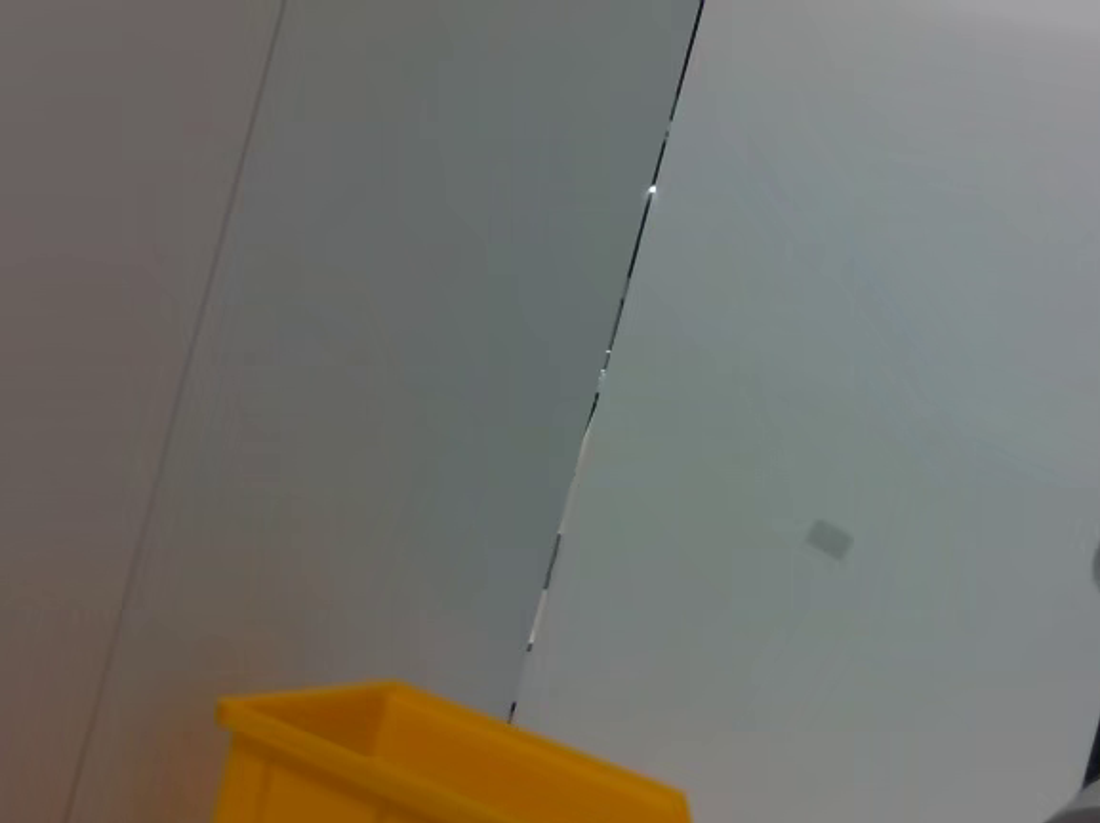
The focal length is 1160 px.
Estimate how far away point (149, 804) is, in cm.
56.6
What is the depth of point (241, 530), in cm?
57.6
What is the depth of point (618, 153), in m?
0.827
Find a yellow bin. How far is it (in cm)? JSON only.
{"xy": [346, 776], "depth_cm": 49.6}
